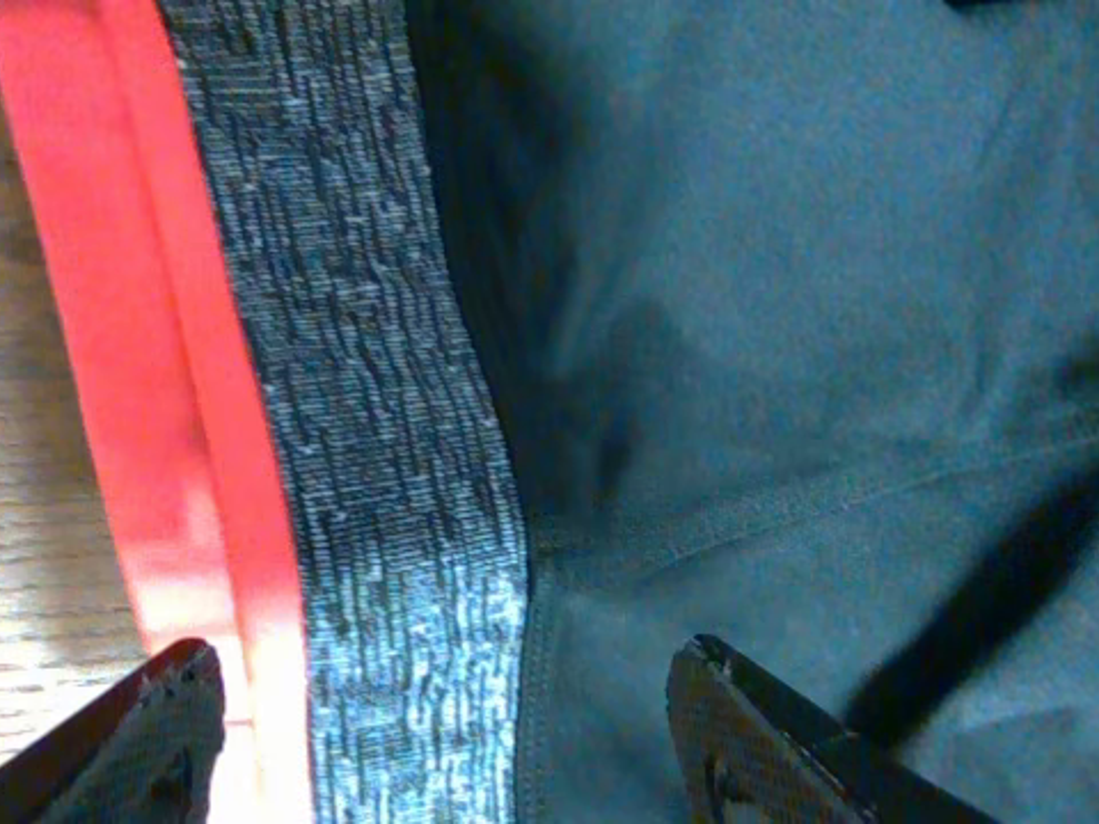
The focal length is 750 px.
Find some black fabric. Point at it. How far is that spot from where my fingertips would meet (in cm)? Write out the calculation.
Where the fingertips would meet: pixel (442, 676), depth ≈ 9.5 cm
Black fabric: pixel (294, 67), depth ≈ 10.8 cm
Forward = object depth − fingertip depth = 10.8 − 9.5 = 1.3 cm
Right of the fingertips ≈ -2.2 cm
Down from the fingertips ≈ -8.4 cm
Straight-line distance = √(forward² + right² + down²) = √(1.3² + (-2.2)² + (-8.4)²) = 8.8 cm
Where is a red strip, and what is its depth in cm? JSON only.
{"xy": [81, 49], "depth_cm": 10.5}
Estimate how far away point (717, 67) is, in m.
0.127
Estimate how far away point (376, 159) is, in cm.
11.3
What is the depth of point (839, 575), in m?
0.151
